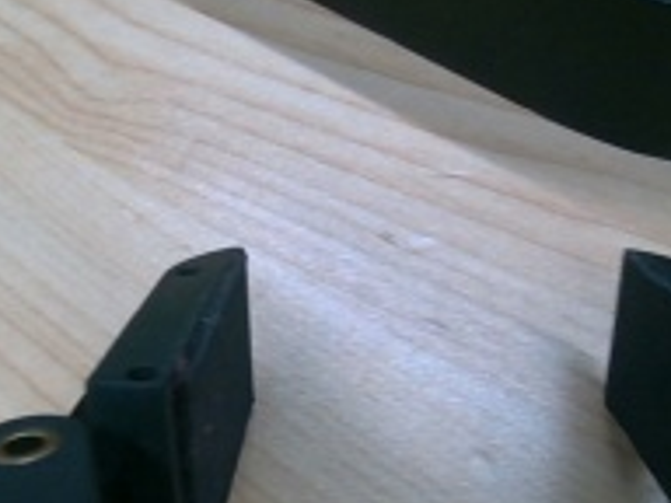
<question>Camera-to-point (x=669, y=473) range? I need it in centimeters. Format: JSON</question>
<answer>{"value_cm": 8.1}</answer>
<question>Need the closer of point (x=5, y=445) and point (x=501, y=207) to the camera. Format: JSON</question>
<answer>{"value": "point (x=5, y=445)"}</answer>
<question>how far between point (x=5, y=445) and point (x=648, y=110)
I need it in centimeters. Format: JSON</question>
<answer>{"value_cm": 10.2}</answer>
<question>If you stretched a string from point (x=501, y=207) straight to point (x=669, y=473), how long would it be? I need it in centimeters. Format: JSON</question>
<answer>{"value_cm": 5.3}</answer>
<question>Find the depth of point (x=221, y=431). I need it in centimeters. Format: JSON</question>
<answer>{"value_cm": 8.0}</answer>
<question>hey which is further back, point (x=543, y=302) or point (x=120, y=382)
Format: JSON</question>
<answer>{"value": "point (x=543, y=302)"}</answer>
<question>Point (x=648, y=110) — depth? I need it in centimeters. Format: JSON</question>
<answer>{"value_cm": 11.9}</answer>
